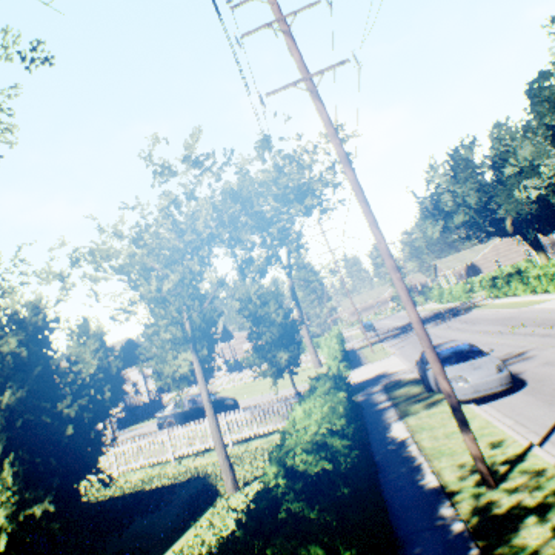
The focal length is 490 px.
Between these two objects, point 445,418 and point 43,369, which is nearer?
point 43,369

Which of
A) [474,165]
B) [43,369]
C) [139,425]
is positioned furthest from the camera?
[474,165]

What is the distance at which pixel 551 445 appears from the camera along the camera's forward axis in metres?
11.4

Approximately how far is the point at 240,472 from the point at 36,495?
421 inches

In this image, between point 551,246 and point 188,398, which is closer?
point 188,398

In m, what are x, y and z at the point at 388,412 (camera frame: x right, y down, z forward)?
(3.80, 4.62, 19.08)

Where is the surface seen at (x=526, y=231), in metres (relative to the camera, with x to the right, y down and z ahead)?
(20.29, -4.22, 42.84)

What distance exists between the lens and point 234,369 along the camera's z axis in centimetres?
6887

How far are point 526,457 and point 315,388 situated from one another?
8.14m

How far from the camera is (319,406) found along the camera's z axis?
13102mm

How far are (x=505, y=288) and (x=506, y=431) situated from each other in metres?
39.5

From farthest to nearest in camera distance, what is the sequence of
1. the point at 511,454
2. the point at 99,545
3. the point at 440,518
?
the point at 99,545, the point at 511,454, the point at 440,518

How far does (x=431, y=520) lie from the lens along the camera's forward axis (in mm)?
9649

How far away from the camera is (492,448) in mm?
12035

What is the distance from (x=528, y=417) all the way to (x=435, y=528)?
18.6 ft

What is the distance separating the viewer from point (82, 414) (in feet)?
29.2

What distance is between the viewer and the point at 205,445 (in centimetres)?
2281

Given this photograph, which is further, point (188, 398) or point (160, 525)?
point (188, 398)

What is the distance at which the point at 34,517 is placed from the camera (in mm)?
8026

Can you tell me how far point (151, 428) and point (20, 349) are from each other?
27.1 meters

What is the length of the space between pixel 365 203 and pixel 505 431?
6.51 metres

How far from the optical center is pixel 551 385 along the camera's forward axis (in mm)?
15721

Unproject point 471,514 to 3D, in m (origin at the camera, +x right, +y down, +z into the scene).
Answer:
(3.15, 3.83, 9.35)
